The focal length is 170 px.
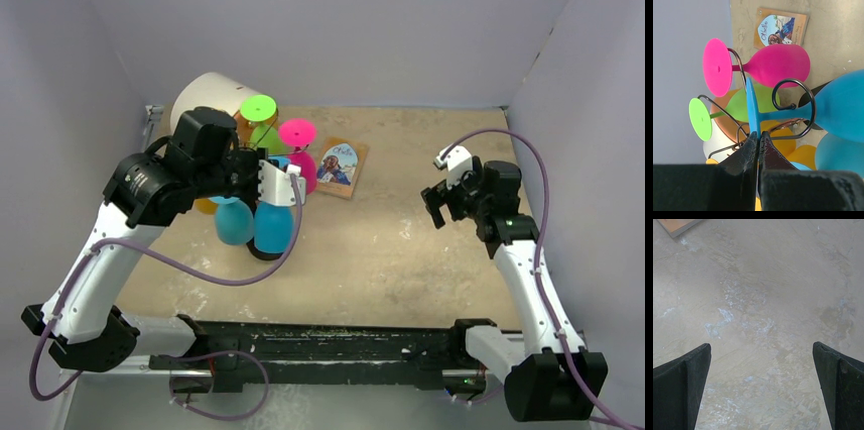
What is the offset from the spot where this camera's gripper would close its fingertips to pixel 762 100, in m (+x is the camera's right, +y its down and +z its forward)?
(0.006, -0.035, 0.197)

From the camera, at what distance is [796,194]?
30mm

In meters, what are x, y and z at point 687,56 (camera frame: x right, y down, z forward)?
(-0.252, -0.172, 0.622)

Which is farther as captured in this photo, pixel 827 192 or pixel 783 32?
pixel 783 32

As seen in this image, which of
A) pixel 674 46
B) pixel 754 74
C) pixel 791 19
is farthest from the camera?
pixel 674 46

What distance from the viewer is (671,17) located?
1.878 feet

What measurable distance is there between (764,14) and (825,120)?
20.09 inches

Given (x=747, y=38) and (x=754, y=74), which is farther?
(x=747, y=38)

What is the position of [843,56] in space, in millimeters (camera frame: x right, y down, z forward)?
(217, -125, 420)

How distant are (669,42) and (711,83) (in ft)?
1.431

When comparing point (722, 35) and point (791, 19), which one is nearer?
point (791, 19)

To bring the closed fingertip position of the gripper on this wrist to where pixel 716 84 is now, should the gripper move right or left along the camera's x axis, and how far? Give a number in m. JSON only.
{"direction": "left", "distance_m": 0.061}

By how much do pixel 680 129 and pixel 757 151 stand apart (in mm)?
610

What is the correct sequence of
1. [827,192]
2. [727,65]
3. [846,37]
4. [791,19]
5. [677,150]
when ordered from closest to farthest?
[827,192], [727,65], [846,37], [791,19], [677,150]

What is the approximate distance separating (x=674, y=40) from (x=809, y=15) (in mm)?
439

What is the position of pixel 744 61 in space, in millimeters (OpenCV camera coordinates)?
(-56, -174, 688)

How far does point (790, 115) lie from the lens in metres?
0.152

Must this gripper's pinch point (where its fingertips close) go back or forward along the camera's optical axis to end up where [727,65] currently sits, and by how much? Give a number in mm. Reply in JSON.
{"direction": "forward", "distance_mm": 66}

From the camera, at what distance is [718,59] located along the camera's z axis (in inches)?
8.90

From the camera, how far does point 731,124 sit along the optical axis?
16.75 inches

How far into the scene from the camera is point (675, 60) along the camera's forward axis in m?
0.598

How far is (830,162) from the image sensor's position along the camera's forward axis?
0.210 meters

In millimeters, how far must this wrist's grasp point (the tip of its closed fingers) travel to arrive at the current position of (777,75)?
147

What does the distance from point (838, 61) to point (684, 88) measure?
20.28 inches

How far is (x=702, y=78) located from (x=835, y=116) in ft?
1.974

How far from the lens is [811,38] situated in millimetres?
470

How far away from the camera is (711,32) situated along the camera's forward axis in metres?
0.669
